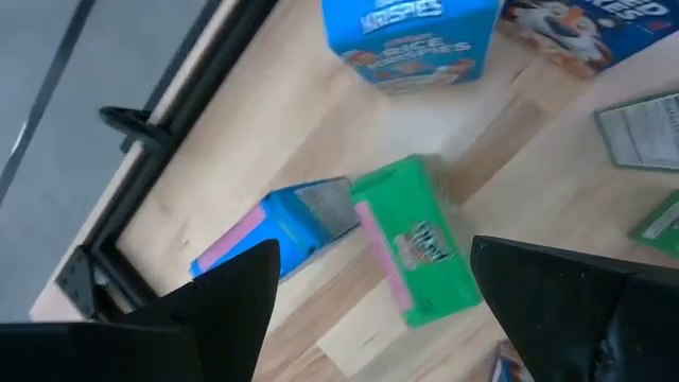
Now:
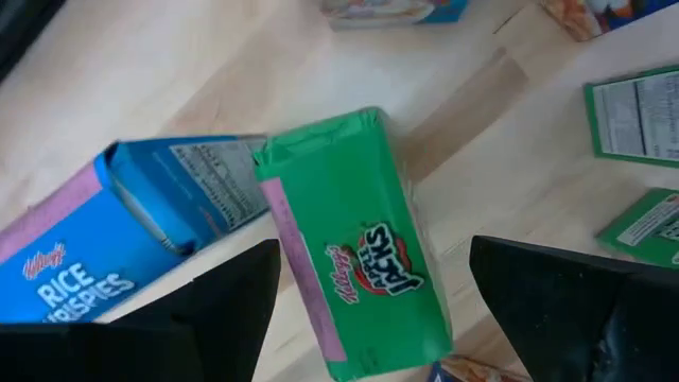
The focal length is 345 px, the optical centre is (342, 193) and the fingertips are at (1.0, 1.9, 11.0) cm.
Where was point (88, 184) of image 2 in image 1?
[257, 216]
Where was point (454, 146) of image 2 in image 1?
[490, 172]
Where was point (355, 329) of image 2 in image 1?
[416, 284]
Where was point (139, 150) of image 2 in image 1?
[282, 194]
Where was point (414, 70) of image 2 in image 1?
[450, 118]
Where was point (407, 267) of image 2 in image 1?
[443, 245]
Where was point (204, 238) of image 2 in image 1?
[320, 243]
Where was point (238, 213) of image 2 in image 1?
[336, 228]
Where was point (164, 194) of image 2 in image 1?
[297, 219]
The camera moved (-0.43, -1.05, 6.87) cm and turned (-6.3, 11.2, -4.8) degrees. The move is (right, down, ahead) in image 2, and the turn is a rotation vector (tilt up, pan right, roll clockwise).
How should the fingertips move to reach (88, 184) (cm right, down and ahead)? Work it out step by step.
Same point in image 1: (257, 216)
Lens distortion: small
Without the rotation = (257, 216) rotated by (6.3, -11.2, 4.8) degrees = (181, 168)
Shift in x = 181 − 88 = 93 px
Pixels from centre = 181 − 342 = -161 px
Depth = (focal length × move right − pixels from centre × move ahead) / shift = (345 × (-0.43) − (-161) × 6.87) / 93 = (-148.35 − (-1106.07)) / 93 = 957.72 / 93 = 10.3 cm
Right of the camera = (x − centre x) × depth / focal length = (88 − 342) × 10.3 / 345 = -7.6 cm
Down from the camera = (y − centre y) × depth / focal length = (184 − 193) × 10.3 / 345 = -0.3 cm
Offset = (right, down, depth) − fingertips = (-7.6, -0.3, 10.3) − (1.0, 1.9, 11.0) = (-8.6, -2.2, -0.7) cm
Is that point where the fingertips would close? no
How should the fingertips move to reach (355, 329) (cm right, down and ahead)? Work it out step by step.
Same point in image 1: (416, 284)
Lens distortion: small
Without the rotation = (416, 284) rotated by (6.3, -11.2, 4.8) degrees = (341, 246)
Shift in y = 246 − 329 = -83 px
Pixels from centre = 246 − 193 = 53 px
Depth = (focal length × move down − pixels from centre × move ahead) / shift = (345 × (-1.05) − 53 × 6.87) / (-83) = (-362.25 − 364.11) / (-83) = -726.36 / (-83) = 8.8 cm
Right of the camera = (x − centre x) × depth / focal length = (355 − 342) × 8.8 / 345 = 0.3 cm
Down from the camera = (y − centre y) × depth / focal length = (329 − 193) × 8.8 / 345 = 3.5 cm
Offset = (right, down, depth) − fingertips = (0.3, 3.5, 8.8) − (1.0, 1.9, 11.0) = (-0.7, 1.6, -2.2) cm
Is that point where the fingertips would close? maybe
